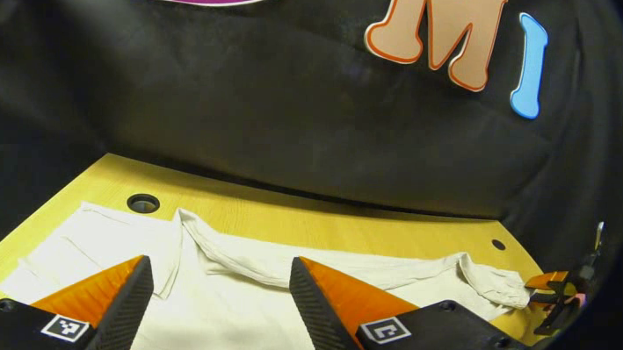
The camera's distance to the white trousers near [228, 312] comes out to 0.274 meters.
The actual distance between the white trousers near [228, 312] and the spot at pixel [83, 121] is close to 0.414 meters.
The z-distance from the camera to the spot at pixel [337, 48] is 0.338 meters.
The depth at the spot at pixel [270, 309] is 0.305 meters.
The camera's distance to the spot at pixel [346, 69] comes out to 0.362 meters.
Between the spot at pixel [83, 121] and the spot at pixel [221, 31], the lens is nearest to the spot at pixel [221, 31].
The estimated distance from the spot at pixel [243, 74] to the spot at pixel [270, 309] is 0.340 meters.
